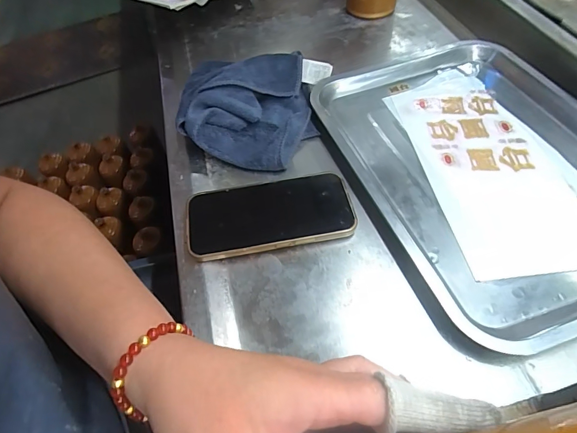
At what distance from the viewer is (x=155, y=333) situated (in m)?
0.189

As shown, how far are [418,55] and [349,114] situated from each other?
0.478ft

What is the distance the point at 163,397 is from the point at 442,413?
0.128 meters

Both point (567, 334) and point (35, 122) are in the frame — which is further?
point (35, 122)

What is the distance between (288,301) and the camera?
31.5 cm

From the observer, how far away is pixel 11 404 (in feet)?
0.544

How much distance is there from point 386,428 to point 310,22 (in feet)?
1.962

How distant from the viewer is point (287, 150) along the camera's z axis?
40.9 cm

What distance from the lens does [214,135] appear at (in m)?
0.413

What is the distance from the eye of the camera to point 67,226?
0.264 m

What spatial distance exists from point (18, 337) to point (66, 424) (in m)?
0.053

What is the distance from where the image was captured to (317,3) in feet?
2.057

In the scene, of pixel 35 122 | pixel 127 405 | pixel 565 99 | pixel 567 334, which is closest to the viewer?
pixel 127 405

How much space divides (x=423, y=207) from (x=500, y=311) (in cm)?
11.2

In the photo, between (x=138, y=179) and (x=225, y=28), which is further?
(x=138, y=179)

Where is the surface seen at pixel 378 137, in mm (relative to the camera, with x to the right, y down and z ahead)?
(102, -90, 426)

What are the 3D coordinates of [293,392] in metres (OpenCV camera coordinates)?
(0.002, 0.078, 0.164)

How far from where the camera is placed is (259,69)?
441 millimetres

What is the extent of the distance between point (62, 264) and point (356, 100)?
369mm

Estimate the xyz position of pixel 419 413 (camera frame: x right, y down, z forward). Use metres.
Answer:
(0.059, 0.090, 0.171)

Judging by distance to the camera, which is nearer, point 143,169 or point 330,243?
point 330,243

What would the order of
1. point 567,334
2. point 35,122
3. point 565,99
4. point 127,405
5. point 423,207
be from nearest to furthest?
point 127,405 → point 567,334 → point 423,207 → point 565,99 → point 35,122

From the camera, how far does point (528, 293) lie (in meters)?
0.311
